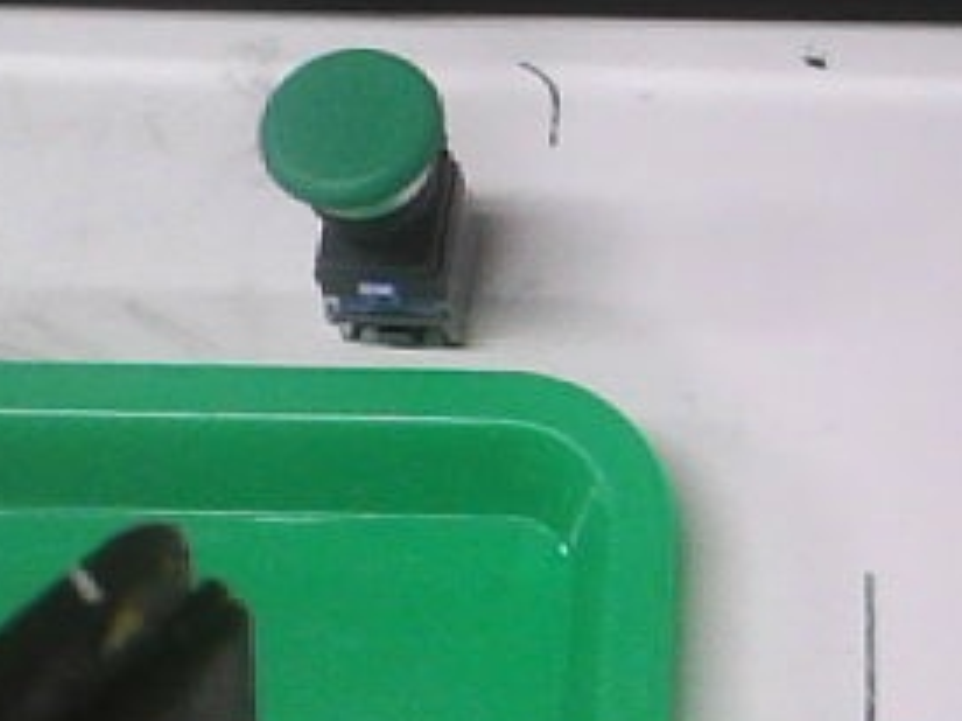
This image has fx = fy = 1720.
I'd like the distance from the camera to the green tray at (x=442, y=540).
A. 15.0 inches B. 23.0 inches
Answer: A. 15.0 inches
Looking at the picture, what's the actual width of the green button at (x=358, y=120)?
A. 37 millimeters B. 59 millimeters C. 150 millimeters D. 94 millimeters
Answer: A. 37 millimeters
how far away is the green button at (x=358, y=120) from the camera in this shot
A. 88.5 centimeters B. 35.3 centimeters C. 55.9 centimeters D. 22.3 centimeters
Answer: B. 35.3 centimeters
